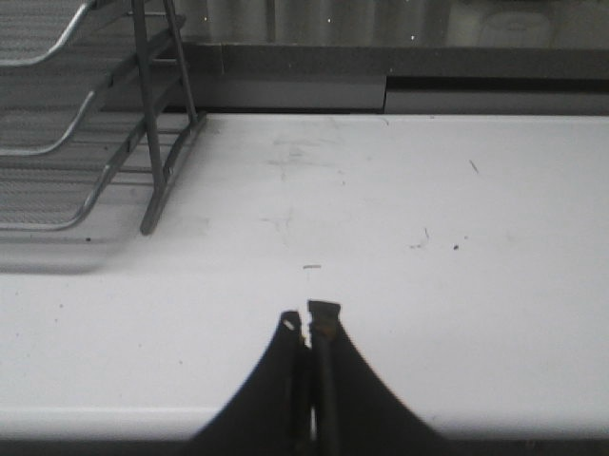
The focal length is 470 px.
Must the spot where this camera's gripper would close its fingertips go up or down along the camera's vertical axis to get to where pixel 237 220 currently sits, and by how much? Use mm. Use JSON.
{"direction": "up", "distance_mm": 28}

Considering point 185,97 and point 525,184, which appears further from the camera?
point 185,97

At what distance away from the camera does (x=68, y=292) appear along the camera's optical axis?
35.9 cm

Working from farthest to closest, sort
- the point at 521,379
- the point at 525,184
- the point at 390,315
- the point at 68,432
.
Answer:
the point at 525,184 > the point at 390,315 > the point at 521,379 > the point at 68,432

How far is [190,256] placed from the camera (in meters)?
0.400

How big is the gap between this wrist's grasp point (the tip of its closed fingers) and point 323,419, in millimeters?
39

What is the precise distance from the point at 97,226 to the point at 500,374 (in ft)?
1.159

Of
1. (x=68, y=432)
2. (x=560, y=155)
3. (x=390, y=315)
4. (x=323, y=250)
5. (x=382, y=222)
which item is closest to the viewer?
(x=68, y=432)

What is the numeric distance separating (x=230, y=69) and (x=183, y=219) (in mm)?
274

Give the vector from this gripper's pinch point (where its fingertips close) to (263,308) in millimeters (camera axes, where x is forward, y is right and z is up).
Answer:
(232, -32, -36)

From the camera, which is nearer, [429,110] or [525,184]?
[525,184]

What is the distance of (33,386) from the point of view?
28.9 centimetres

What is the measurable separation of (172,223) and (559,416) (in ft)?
1.102

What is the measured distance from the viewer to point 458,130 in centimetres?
63.3

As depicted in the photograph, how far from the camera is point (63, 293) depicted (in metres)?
0.358

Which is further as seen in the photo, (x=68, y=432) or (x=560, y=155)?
(x=560, y=155)

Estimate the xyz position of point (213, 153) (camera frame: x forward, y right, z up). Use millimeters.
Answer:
(567, -107, 77)

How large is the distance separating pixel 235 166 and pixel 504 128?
37.0cm

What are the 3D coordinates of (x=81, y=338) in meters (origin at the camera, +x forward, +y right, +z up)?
(0.320, -0.149, -0.083)

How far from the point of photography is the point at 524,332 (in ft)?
1.086

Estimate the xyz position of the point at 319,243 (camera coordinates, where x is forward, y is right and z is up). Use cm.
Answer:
(41.7, 1.6, -2.4)

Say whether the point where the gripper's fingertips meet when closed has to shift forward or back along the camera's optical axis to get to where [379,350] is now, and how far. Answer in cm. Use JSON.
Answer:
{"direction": "forward", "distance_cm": 19.9}

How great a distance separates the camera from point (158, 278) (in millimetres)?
374

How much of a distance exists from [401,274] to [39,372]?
0.869ft

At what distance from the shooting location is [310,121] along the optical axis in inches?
25.80

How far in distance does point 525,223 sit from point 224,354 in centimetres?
30.8

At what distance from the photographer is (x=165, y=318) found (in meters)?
0.337
